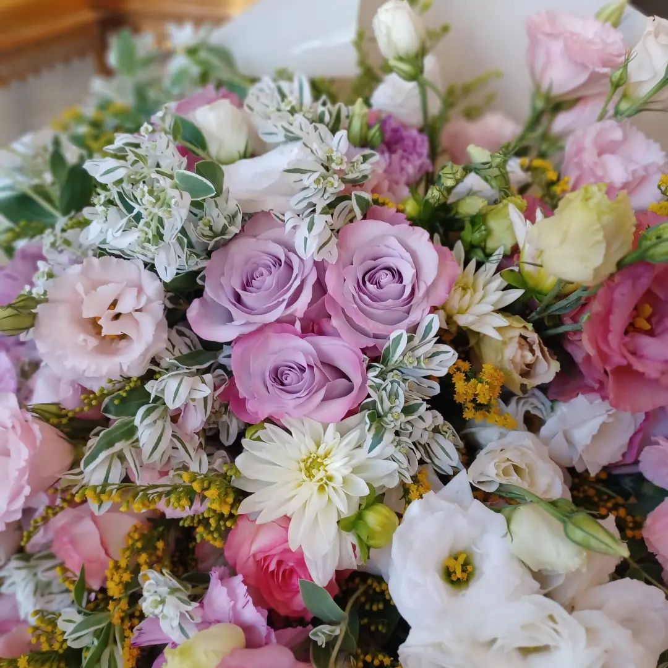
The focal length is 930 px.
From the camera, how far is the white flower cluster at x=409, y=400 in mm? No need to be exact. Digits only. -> 395
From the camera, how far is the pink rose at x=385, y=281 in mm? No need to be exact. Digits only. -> 394
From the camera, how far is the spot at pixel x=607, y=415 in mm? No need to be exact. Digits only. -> 413
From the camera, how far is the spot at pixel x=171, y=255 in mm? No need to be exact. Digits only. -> 390
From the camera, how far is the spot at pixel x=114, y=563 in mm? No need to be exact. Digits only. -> 420
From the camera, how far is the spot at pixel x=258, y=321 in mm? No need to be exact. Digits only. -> 393
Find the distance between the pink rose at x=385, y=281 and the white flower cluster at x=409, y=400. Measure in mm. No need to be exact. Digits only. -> 52
